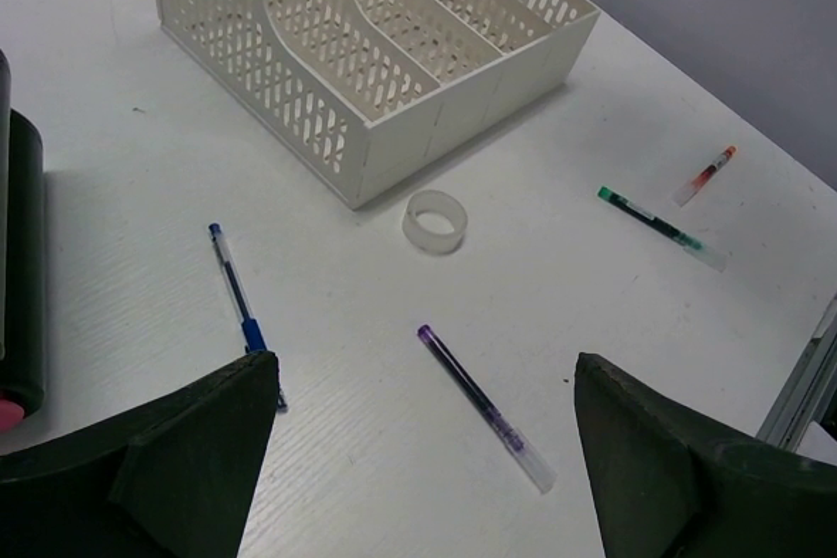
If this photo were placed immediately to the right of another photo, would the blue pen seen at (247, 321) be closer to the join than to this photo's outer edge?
yes
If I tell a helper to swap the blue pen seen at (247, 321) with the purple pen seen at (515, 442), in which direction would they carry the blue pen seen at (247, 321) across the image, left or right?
right
